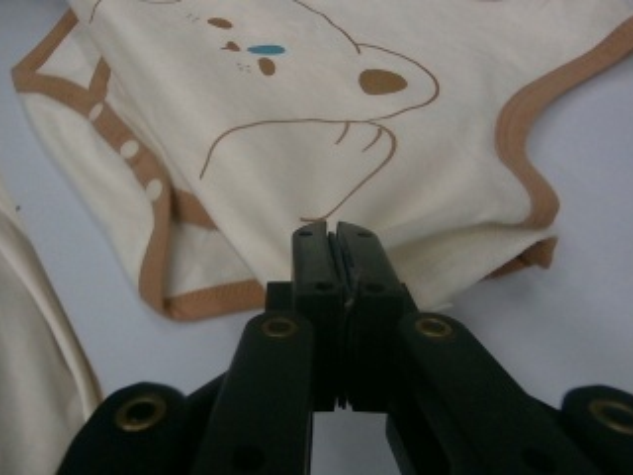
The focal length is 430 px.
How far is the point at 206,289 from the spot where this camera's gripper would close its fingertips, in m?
0.062

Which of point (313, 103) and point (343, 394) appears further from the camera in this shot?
point (313, 103)

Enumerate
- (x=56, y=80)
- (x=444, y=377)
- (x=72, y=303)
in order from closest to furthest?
(x=444, y=377) → (x=72, y=303) → (x=56, y=80)

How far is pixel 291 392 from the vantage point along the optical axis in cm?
5.7

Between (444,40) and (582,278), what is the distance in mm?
121

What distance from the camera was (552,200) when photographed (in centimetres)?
16.2

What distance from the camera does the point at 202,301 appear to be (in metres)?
0.154

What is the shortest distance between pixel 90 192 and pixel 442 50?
0.555 ft

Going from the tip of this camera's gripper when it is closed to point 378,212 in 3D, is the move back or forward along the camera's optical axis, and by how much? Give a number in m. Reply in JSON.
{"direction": "forward", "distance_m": 0.038}

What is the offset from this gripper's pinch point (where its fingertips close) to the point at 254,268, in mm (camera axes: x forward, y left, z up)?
(23, 21, -3)

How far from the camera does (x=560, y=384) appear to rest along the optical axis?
0.139 metres

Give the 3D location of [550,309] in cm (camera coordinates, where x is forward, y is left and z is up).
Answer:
(14.9, -7.8, -2.4)

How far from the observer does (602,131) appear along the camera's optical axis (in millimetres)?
179

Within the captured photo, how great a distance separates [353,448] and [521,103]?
15.0cm

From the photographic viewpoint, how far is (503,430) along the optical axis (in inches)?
2.04

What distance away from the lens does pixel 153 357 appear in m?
0.148

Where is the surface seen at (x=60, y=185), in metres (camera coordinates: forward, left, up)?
(0.182, 0.113, 0.023)

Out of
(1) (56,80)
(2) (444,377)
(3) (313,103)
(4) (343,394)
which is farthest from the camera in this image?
(1) (56,80)

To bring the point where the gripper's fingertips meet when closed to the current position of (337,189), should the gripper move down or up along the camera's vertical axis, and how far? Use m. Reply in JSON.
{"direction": "up", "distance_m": 0.024}

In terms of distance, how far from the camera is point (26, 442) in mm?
156

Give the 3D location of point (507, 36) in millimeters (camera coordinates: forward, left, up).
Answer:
(204, -88, 93)

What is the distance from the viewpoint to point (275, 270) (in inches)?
5.19

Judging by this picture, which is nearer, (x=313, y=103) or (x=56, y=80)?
(x=313, y=103)

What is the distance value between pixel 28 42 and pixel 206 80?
0.129 m

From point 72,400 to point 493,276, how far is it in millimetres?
174

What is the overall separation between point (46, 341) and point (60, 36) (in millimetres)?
163

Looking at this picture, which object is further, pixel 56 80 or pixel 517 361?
pixel 56 80
